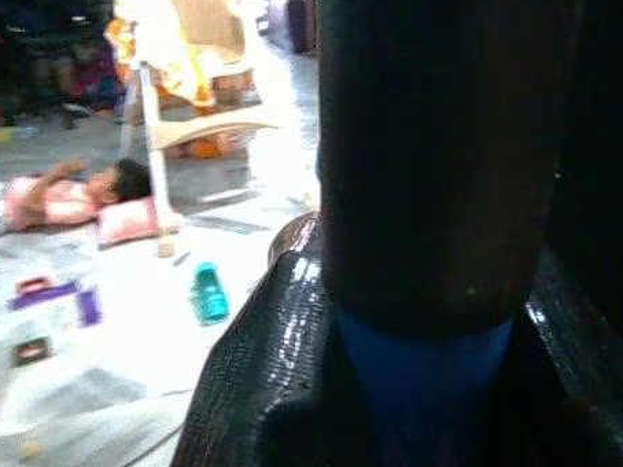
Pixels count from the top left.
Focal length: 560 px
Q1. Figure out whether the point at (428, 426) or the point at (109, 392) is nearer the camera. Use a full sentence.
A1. In the comparison between the point at (109, 392) and the point at (428, 426), the closer to the camera is the point at (428, 426).

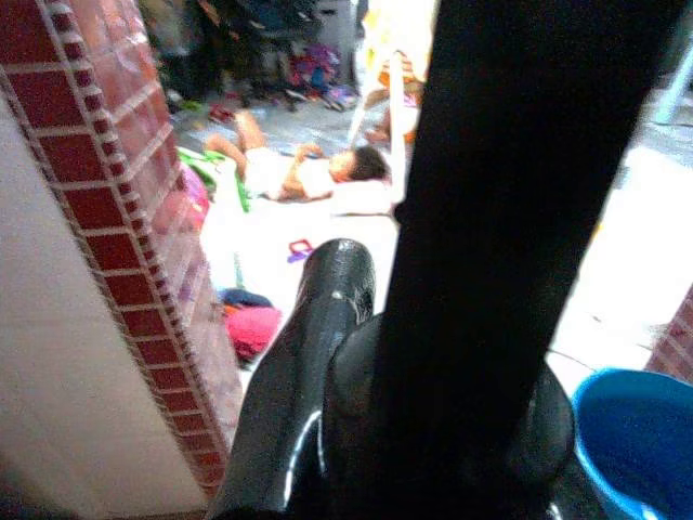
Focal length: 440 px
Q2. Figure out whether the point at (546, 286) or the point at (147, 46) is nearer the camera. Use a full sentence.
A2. In the comparison between the point at (147, 46) and the point at (546, 286), the closer to the camera is the point at (546, 286).

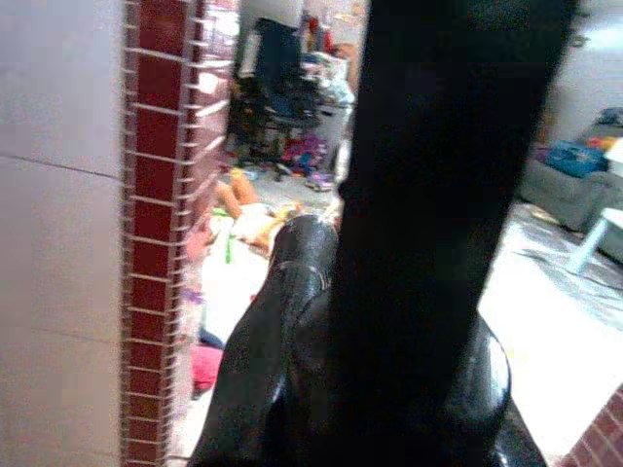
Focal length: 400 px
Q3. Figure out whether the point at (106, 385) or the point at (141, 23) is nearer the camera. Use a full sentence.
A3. In the comparison between the point at (141, 23) and the point at (106, 385), the closer to the camera is the point at (141, 23).

